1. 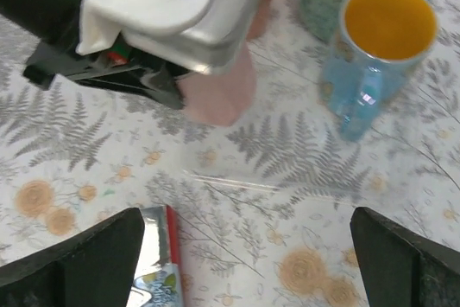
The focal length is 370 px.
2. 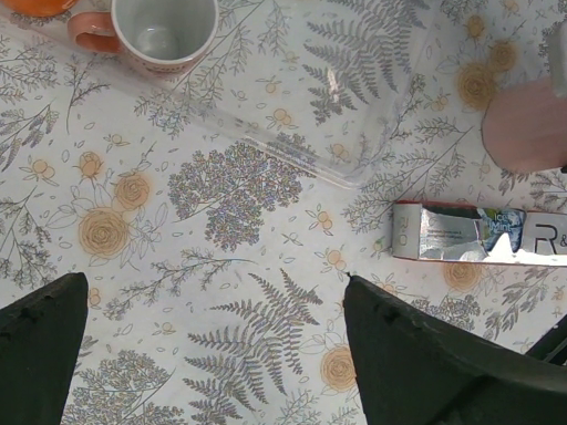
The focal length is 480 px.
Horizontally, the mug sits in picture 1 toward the right.
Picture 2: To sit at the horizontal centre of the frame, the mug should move right.
